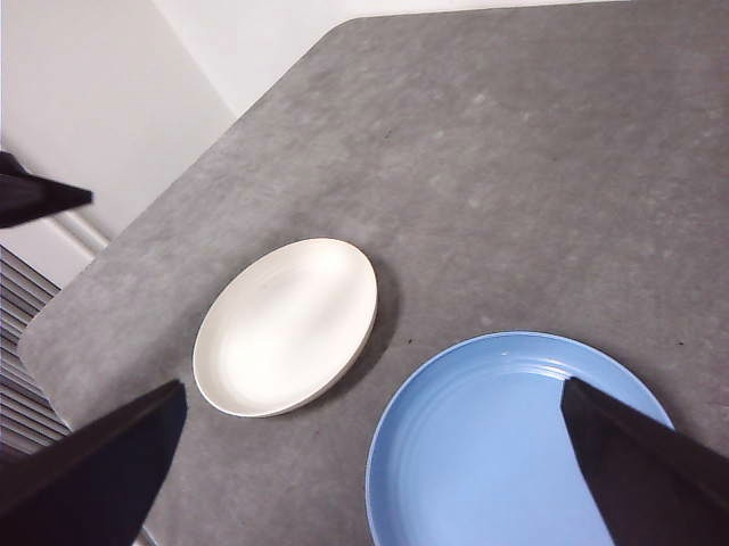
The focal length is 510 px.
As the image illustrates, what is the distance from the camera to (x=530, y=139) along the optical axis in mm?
547

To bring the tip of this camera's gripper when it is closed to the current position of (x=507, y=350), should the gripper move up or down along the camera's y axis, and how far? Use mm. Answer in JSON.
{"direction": "down", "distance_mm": 30}

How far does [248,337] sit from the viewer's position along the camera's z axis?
0.523m

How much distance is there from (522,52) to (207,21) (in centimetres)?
81.8

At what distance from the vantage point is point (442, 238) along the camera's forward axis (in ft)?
1.673

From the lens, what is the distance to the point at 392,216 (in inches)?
22.08

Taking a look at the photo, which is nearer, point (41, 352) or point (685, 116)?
point (685, 116)

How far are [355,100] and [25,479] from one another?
0.729 meters

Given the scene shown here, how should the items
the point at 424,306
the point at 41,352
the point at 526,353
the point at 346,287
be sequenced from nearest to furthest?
the point at 526,353
the point at 424,306
the point at 346,287
the point at 41,352

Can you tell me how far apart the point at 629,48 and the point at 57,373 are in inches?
30.22

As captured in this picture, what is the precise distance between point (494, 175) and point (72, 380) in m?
0.537

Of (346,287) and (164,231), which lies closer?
(346,287)

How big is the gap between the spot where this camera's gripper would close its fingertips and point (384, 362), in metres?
0.325

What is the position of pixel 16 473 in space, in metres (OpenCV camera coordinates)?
(-0.056, 0.032, 0.081)

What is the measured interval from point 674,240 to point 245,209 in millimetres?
500

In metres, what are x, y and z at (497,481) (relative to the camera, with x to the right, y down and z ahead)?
(0.082, 0.141, 0.344)

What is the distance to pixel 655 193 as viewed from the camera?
44.1cm

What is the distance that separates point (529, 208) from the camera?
48.8 cm

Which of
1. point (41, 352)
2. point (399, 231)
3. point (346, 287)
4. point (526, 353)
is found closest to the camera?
point (526, 353)

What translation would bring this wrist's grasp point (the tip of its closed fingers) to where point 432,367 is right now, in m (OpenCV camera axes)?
(0.043, 0.043, 0.263)

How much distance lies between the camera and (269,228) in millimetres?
641

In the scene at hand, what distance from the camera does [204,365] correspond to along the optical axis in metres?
0.500

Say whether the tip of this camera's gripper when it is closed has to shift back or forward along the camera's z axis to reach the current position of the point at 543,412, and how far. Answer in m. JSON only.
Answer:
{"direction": "forward", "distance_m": 0.236}

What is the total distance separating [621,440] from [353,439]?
1.102 ft

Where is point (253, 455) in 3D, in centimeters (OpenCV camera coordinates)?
(-10.3, 15.8, 44.1)

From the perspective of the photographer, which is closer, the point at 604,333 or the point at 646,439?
the point at 646,439

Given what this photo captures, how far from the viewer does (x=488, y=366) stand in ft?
1.266
